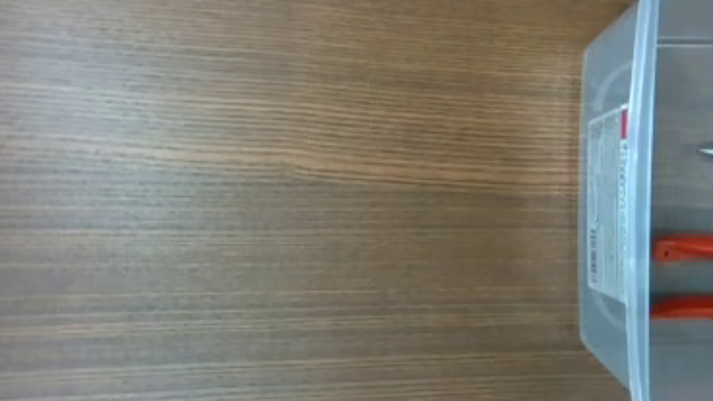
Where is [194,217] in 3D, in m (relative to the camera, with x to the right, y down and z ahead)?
(-0.078, 0.009, 0.323)

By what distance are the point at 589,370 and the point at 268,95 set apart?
0.22 m

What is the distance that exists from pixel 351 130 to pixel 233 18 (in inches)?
3.06

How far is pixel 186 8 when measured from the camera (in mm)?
322

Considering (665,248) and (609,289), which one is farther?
(665,248)

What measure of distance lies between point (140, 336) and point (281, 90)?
14.1cm

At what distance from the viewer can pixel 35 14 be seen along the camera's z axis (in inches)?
12.73

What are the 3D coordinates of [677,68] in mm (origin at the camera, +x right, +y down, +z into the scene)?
(169, -70, 319)

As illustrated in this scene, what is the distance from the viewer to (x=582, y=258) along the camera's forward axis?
314 millimetres

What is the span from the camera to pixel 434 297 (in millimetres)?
322

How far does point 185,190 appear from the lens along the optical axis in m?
0.32

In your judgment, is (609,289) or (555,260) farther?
(555,260)

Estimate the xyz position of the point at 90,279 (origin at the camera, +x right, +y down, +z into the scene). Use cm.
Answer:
(-12.9, 4.0, 32.4)

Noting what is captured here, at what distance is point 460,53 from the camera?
1.053 ft

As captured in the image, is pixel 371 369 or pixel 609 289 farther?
pixel 371 369

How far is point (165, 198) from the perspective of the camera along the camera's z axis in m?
0.32

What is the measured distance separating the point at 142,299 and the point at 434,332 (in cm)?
14.7

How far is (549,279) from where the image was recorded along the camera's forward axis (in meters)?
0.32

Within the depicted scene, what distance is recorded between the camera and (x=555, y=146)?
1.052 ft

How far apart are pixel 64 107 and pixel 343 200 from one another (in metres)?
0.14

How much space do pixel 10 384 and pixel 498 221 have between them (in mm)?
257
